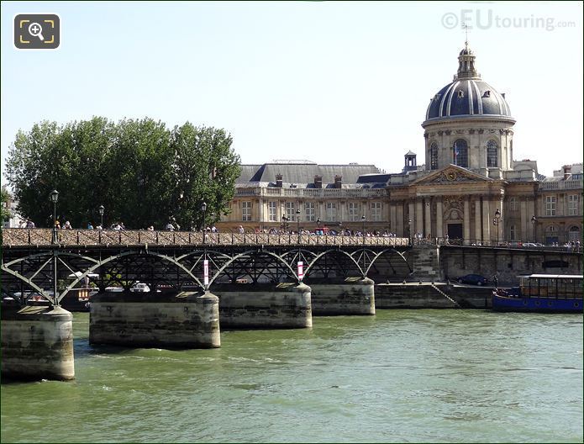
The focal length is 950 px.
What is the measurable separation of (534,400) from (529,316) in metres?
34.4

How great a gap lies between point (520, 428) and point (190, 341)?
23313 mm

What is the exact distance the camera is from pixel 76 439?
98.3ft

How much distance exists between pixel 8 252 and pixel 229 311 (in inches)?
1014

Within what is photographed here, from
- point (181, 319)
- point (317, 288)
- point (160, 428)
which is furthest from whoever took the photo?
point (317, 288)

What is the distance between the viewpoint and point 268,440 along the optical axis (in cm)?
3006

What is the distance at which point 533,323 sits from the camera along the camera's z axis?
2475 inches

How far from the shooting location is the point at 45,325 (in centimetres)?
3834

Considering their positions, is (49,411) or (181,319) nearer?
(49,411)

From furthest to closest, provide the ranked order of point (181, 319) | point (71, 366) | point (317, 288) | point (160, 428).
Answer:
point (317, 288)
point (181, 319)
point (71, 366)
point (160, 428)

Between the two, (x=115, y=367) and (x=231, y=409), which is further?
(x=115, y=367)

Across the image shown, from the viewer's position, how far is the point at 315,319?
7062 cm

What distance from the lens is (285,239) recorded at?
2569 inches

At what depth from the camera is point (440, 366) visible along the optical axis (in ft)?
146

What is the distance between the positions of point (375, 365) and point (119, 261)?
14993mm

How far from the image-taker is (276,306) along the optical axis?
6294 centimetres

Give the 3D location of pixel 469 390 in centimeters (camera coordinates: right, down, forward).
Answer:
(712, 677, 3819)

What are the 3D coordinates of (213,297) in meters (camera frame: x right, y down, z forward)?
(-4.22, 4.07, 51.41)

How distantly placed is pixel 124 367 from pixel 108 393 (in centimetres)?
643

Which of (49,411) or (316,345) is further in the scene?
(316,345)

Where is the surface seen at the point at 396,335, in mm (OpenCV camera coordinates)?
(6325, 6860, 57719)

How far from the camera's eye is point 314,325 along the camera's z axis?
65.4 m

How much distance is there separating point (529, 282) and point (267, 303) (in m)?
22.6
